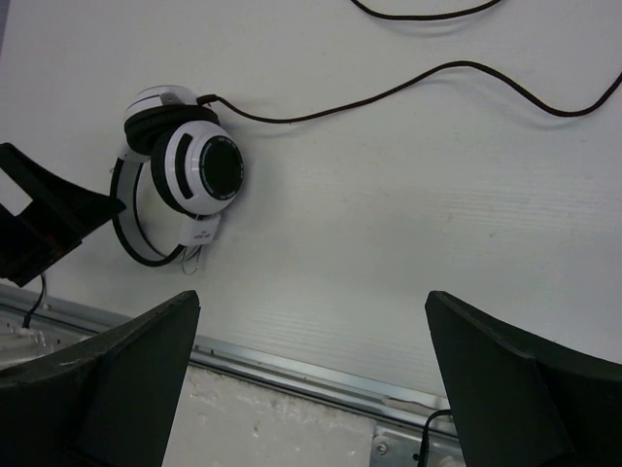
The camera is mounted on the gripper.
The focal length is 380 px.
The approach-axis offset between the TCP and the headphones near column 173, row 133 is 23.7 cm.
The ear cup near column 146, row 125 is at a depth of 38.1 cm.
Compared with the fingertips, the headphones sit off to the side by 13.3 cm to the left.
The side of the gripper that the ear cup near column 146, row 125 is on is the left.
